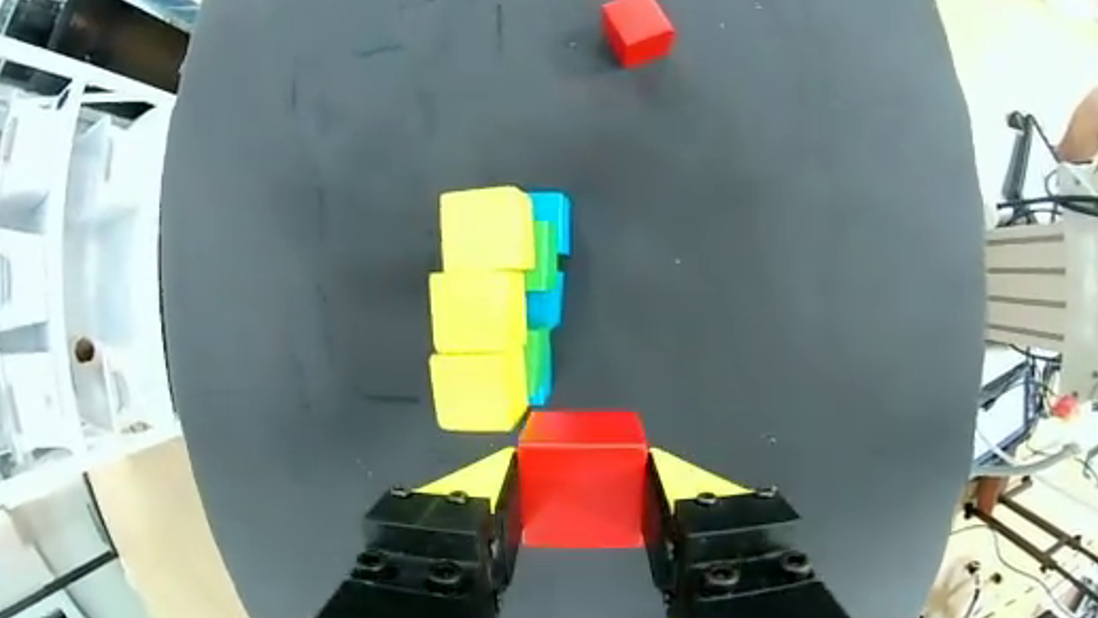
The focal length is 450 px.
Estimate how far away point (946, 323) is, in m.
0.228
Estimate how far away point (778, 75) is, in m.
0.235
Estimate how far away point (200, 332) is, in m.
0.274
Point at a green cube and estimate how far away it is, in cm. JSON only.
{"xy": [540, 277], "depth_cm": 19.0}
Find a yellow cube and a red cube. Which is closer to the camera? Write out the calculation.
Yellow cube: pixel (487, 221), depth ≈ 16.1 cm
Red cube: pixel (638, 30), depth ≈ 21.2 cm
Comparison: 16.1 < 21.2
Closer: yellow cube
